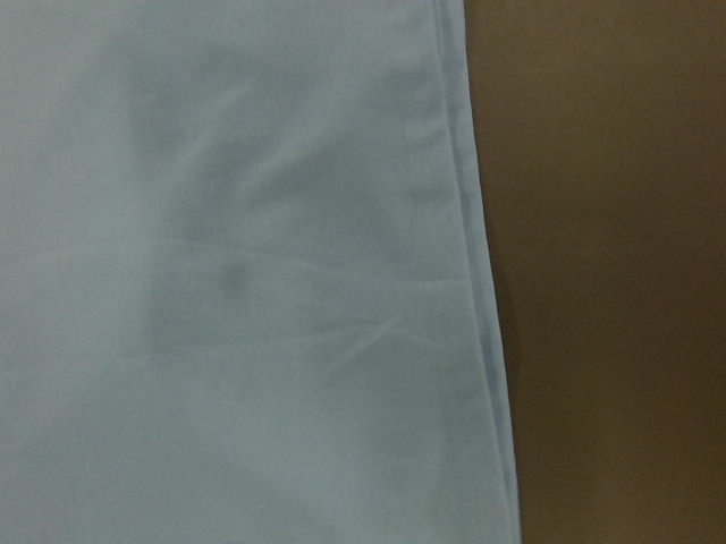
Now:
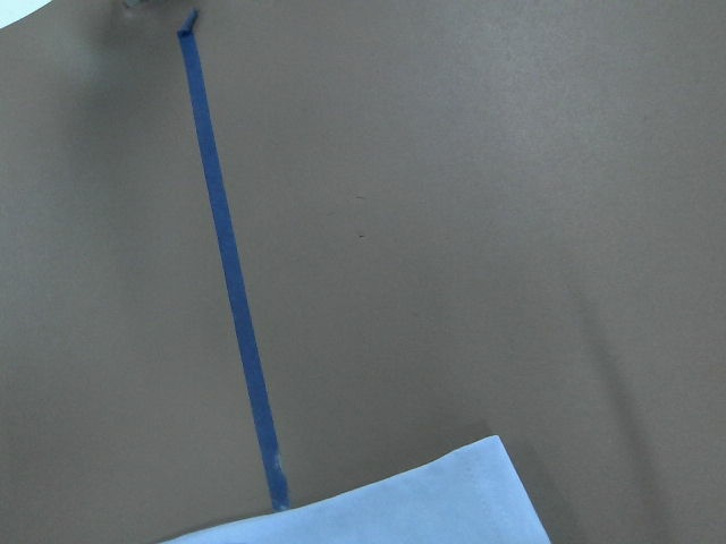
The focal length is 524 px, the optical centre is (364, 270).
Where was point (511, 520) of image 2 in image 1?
out of view
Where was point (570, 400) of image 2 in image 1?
out of view
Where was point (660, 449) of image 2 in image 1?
out of view
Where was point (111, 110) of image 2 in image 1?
out of view
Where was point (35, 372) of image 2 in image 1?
out of view
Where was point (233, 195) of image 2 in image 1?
out of view
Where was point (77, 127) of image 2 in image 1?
out of view
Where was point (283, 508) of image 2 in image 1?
out of view
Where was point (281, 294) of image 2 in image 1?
out of view
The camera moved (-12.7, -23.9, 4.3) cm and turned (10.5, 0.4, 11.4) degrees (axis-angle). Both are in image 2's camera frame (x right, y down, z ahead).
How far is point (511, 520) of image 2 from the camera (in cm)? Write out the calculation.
Same point in image 1: out of view, so can't triangulate
Depth ≈ 23.4 cm
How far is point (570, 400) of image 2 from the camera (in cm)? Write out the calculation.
Same point in image 1: out of view, so can't triangulate
Depth ≈ 24.0 cm
